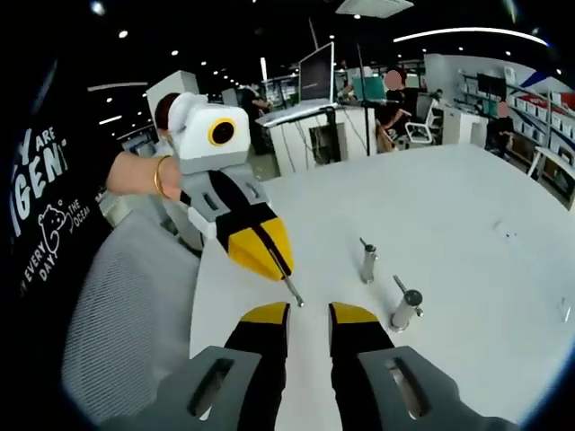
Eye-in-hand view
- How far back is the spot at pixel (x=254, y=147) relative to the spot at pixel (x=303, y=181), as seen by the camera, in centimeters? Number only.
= 310.2
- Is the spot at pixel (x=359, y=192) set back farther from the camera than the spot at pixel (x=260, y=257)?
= Yes.
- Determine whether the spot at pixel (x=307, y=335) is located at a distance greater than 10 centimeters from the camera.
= Yes.
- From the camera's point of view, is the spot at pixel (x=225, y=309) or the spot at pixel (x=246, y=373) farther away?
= spot at pixel (x=225, y=309)
